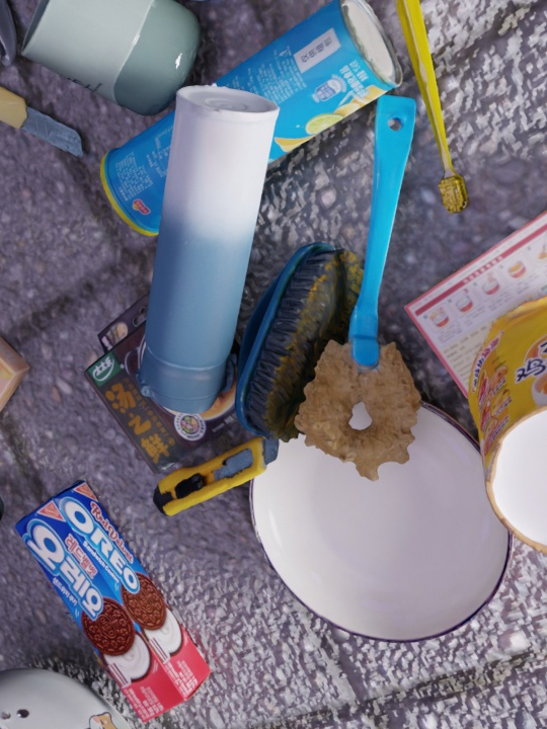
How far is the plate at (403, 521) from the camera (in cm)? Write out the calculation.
Edges: (257, 538), (482, 463)
Actual size parallel to the image plane ≈ 17.2 cm
Size in the image = √((482 − 257)² + (538 − 463)²) = 237 px
Focal length ≈ 930 px
Distance from the camera = focal length × actual size ÷ size in the image = 930 × 17.2 ÷ 237 = 67.5 cm
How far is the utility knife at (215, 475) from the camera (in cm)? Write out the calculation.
Edges: (153, 501), (279, 444)
Actual size parallel to the image plane ≈ 10.8 cm
Size in the image = √((279 − 153)² + (501 − 444)²) = 138 px
Distance from the camera = focal length × actual size ÷ size in the image = 930 × 10.8 ÷ 138 = 72.8 cm
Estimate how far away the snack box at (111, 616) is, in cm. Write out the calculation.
Edges: (46, 501), (182, 703)
Actual size parallel to the image plane ≈ 21.3 cm
Size in the image = √((182 − 46)² + (703 − 501)²) = 244 px
Distance from the camera = focal length × actual size ÷ size in the image = 930 × 21.3 ÷ 244 = 81.2 cm
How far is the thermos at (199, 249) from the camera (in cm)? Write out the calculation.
Edges: (231, 88), (168, 410)
Actual size parallel to the image plane ≈ 21.9 cm
Size in the image = √((231 − 168)² + (410 − 88)²) = 328 px
Distance from the camera = focal length × actual size ÷ size in the image = 930 × 21.9 ÷ 328 = 62.1 cm
